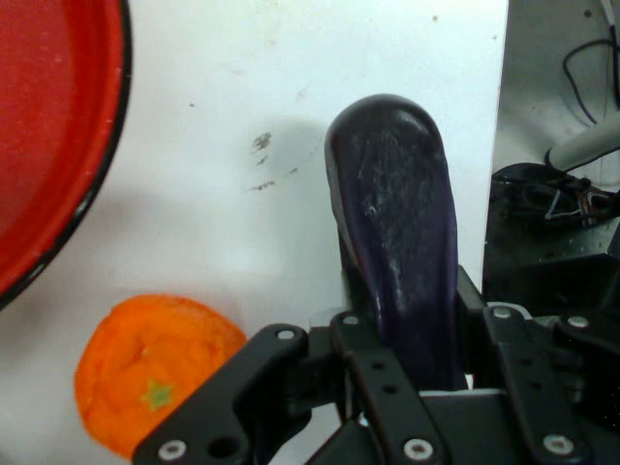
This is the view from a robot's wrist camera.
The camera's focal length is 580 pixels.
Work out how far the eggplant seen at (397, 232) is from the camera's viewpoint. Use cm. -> Around 17.0 cm.
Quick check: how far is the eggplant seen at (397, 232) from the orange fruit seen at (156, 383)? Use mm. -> Somewhere around 92 mm.
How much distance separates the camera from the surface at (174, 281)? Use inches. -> Somewhere near 9.4 in.
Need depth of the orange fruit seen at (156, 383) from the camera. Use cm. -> Estimated at 19.0 cm.
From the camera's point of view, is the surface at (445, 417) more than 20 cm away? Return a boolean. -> False
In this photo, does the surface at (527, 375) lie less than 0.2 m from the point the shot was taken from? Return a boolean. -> True
